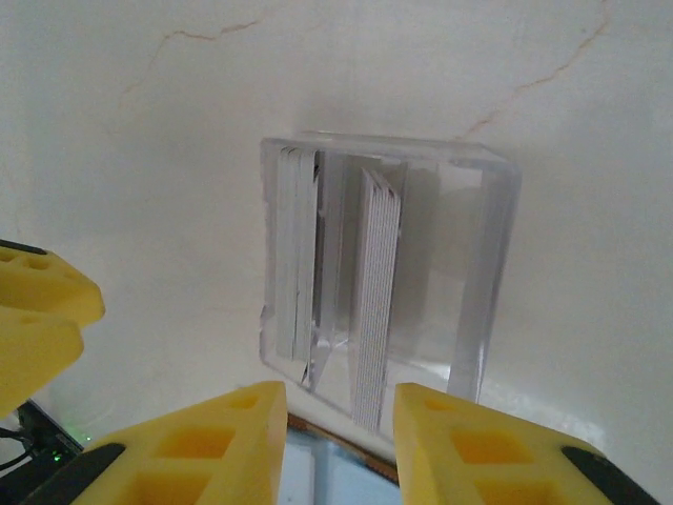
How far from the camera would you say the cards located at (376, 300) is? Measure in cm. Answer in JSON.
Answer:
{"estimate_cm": 13.5}
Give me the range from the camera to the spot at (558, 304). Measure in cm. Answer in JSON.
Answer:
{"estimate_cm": 16.3}
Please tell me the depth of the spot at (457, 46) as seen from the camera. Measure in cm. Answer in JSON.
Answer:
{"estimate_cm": 16.0}
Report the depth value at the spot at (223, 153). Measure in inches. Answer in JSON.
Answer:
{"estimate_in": 9.3}
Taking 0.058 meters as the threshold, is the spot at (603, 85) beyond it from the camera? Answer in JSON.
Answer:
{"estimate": true}
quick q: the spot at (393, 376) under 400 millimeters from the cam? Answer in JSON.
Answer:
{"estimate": true}
